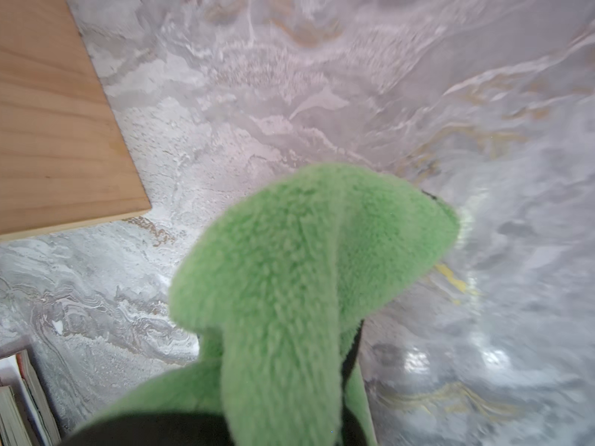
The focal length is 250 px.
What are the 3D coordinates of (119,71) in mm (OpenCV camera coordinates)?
(-158, -125, 205)

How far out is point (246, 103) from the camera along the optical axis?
0.585 ft

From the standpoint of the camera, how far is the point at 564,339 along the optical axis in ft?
0.49

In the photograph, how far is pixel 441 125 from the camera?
0.15 meters

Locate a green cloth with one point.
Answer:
(304,290)

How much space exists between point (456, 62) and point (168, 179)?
8.37 inches

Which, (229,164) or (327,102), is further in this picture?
(229,164)

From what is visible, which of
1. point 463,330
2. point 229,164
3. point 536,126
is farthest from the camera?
point 229,164

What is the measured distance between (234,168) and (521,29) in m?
0.17

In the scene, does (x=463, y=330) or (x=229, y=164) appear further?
(x=229, y=164)

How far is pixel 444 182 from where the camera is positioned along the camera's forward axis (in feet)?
0.50

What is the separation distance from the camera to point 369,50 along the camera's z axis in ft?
0.50

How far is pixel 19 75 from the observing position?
0.15m

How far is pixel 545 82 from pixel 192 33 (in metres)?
0.22

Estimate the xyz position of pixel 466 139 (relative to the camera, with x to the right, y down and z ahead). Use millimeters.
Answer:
(92, -43, 147)

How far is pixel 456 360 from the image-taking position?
0.540ft

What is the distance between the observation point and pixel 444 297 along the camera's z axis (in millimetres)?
161

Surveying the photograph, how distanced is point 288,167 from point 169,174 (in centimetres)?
10.9
